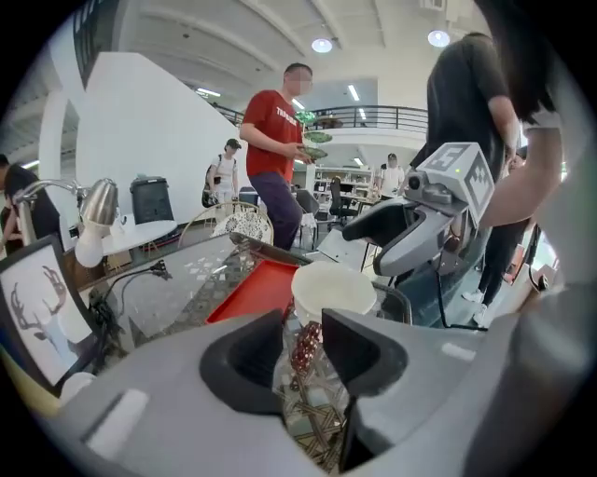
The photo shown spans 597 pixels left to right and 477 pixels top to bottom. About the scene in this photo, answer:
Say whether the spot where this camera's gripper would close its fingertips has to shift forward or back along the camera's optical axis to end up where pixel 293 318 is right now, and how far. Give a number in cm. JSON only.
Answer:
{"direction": "forward", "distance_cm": 11.2}

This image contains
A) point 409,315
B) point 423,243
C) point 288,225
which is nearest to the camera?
point 423,243

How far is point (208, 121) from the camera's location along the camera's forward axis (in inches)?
84.07

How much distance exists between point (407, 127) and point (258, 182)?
4516mm

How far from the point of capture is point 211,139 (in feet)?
7.664

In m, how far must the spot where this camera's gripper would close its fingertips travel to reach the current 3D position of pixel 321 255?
1.720

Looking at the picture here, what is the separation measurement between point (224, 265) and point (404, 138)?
15.052 ft

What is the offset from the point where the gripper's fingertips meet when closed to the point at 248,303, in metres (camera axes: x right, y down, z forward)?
(-0.098, 0.058, 0.117)

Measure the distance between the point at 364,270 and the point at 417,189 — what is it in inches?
64.47

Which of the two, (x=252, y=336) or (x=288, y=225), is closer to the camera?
(x=252, y=336)

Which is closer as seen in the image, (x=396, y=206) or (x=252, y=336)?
(x=252, y=336)

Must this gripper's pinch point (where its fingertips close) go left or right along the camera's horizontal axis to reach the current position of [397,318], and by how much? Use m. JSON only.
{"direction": "right", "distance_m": 0.179}

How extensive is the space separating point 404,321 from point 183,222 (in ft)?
10.822

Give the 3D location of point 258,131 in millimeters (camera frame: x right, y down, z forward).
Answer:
(-235, -622, 674)

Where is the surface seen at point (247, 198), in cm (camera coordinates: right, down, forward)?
(-73.1, -57.6, 185.8)

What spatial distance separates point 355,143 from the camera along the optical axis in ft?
11.309

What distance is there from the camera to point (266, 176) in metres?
0.801

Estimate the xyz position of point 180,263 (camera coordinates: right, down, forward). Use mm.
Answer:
(-333, 65, 321)

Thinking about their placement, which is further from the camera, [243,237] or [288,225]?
[288,225]

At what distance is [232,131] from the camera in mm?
2660

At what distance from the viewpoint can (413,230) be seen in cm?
10.3

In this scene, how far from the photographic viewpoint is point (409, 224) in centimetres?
16.6

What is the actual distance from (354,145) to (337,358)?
4.853 meters

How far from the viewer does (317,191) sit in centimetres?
469.4

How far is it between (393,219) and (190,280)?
0.418 m

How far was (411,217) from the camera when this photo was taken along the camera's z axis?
161 mm

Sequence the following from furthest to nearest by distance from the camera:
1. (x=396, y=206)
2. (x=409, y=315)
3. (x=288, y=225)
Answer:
(x=288, y=225) > (x=409, y=315) > (x=396, y=206)
